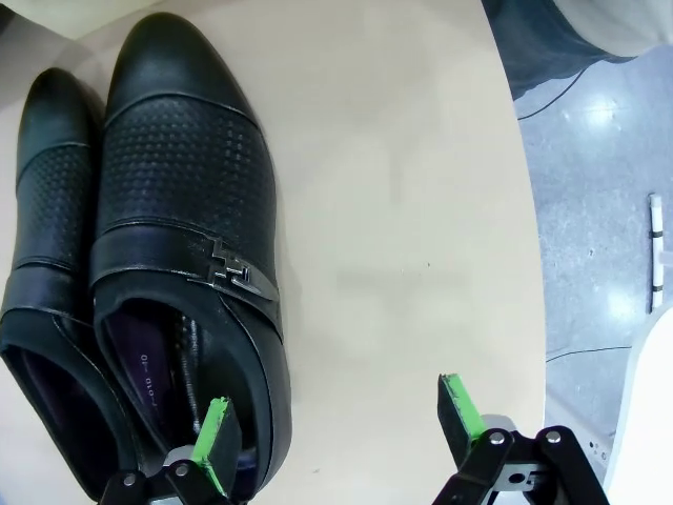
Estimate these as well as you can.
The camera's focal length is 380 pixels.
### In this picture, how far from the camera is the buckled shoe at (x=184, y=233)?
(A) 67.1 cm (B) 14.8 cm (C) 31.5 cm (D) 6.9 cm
B

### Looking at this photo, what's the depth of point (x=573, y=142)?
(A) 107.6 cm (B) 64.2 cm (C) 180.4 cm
A

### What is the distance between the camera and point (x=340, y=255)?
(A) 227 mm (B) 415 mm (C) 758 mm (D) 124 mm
A

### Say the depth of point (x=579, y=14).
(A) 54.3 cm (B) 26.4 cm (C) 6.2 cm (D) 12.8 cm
B

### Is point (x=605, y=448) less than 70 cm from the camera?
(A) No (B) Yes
B

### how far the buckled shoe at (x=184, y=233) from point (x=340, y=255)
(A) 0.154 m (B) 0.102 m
B

